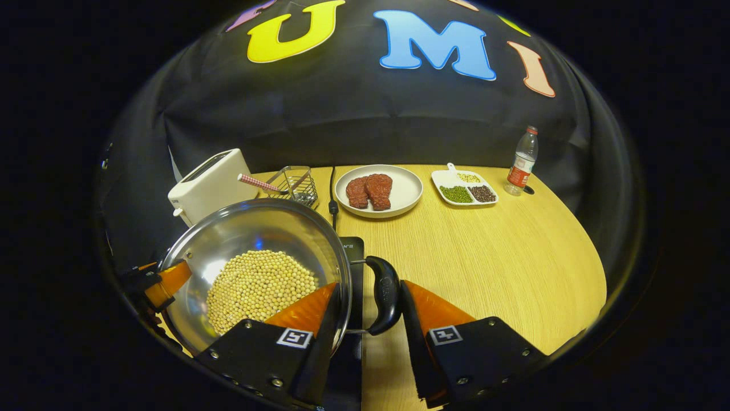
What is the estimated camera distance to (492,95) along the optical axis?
341mm

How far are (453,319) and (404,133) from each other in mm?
519

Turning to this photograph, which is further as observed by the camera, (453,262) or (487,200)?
(487,200)

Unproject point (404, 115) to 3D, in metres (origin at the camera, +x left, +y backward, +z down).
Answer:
(-0.107, -0.441, -0.301)

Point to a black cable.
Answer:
[332, 202]

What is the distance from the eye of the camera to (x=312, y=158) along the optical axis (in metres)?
0.560

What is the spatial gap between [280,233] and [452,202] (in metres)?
0.344

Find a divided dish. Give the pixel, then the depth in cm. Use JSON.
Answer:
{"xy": [450, 170], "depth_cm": 48.0}

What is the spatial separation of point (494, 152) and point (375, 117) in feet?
1.354

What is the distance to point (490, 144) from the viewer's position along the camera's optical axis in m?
0.461

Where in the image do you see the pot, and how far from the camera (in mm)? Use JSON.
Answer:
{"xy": [251, 228], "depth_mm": 228}

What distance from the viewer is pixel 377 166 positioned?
494mm

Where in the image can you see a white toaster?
(209,185)

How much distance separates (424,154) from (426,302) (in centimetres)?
51.4

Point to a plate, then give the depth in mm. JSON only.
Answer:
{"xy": [408, 191], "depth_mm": 426}

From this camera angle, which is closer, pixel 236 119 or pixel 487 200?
pixel 487 200

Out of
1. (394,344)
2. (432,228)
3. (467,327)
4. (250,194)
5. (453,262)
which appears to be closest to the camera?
(467,327)

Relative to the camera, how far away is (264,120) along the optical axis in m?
0.463

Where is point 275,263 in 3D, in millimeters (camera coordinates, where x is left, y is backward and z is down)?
(120, -212, 81)

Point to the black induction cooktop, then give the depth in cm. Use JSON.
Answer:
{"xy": [355, 251], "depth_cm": 24.1}

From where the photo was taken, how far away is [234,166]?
1.089 ft

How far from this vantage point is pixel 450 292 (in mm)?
229

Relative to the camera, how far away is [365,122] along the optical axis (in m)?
0.466
